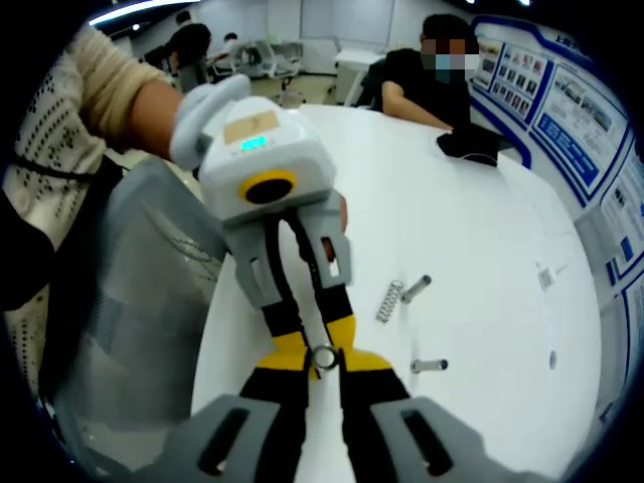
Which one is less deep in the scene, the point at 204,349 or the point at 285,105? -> The point at 204,349
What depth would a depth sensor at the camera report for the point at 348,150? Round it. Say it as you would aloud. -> Forty centimetres
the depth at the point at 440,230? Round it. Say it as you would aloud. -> Thirty centimetres
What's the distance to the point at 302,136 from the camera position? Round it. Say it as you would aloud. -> Eight centimetres
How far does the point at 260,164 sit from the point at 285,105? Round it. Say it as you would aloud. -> Two hundred eighty-one centimetres
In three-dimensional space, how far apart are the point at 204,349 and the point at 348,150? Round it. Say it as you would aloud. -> Forty-two centimetres
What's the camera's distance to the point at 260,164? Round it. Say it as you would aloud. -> Eight centimetres
